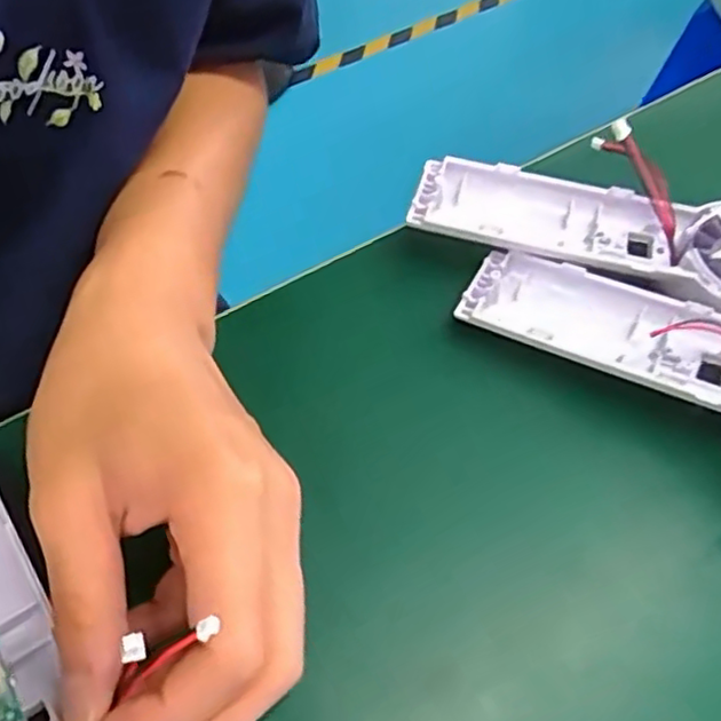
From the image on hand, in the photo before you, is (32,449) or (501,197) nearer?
(32,449)

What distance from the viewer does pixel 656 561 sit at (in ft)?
1.100

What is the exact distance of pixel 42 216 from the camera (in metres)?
0.298

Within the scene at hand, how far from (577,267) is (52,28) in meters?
0.221

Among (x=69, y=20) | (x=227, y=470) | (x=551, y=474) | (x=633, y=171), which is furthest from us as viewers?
(x=551, y=474)

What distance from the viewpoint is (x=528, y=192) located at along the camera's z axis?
12.81 inches

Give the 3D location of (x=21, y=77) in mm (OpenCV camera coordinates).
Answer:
(-129, -107, 268)

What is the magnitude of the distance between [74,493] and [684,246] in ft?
0.827

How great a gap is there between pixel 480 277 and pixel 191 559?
17.5 cm

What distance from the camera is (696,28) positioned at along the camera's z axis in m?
0.949

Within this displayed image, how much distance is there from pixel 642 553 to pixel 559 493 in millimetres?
47

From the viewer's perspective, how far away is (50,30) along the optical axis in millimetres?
261

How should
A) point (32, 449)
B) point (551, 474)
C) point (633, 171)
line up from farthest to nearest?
point (551, 474) > point (633, 171) > point (32, 449)

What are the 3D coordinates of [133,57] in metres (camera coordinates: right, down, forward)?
(-0.086, -0.115, 0.270)

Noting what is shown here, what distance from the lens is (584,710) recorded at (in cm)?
39.1

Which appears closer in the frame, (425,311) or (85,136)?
(85,136)

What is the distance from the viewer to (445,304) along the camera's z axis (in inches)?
14.08

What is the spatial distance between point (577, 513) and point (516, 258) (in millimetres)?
139

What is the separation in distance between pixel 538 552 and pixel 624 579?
46mm

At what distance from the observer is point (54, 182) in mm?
294

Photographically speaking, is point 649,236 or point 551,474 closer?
point 649,236

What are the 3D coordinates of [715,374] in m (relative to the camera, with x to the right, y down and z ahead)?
(0.136, 0.006, 0.275)

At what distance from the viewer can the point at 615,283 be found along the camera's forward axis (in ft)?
0.966
